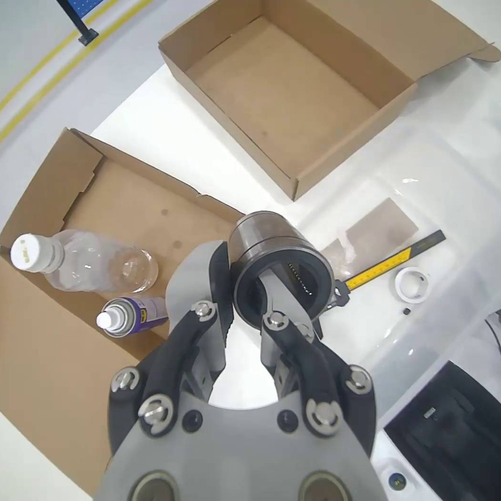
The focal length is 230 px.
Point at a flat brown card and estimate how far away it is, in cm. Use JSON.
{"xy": [381, 227], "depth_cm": 31.8}
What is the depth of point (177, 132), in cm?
38.1
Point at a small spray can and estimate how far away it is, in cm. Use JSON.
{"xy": [129, 316], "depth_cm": 23.3}
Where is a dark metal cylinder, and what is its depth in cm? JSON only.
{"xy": [273, 246], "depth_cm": 11.3}
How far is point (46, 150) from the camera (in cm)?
144.9
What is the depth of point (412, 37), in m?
0.290
